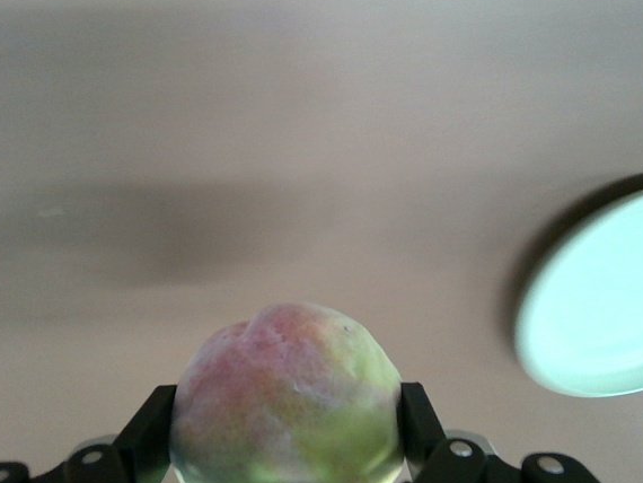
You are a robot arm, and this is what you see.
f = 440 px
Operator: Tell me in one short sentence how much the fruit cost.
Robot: I can't tell the fruit's price from the photo.
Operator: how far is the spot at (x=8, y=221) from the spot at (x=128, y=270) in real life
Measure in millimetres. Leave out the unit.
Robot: 85
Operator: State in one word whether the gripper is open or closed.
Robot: Open
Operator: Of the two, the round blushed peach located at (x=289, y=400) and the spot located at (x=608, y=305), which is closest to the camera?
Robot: round blushed peach
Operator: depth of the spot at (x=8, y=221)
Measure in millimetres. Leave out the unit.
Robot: 298
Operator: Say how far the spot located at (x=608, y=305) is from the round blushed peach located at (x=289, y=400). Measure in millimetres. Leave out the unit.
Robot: 369
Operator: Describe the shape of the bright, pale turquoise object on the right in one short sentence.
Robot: It looks round or oval, with part of it cut off by the photo's edge.
